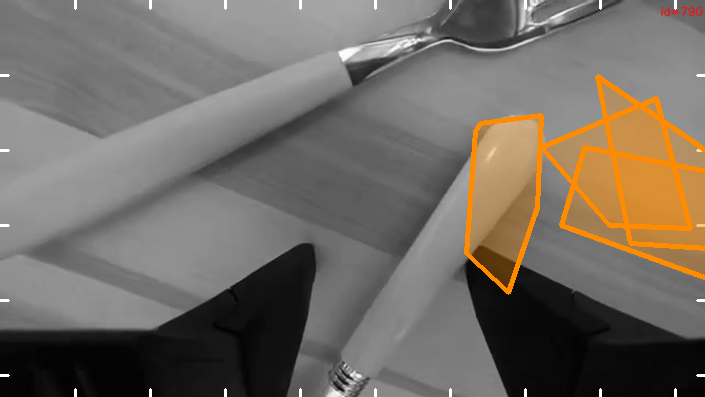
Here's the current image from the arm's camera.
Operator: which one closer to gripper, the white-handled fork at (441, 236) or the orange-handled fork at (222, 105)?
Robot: The white-handled fork
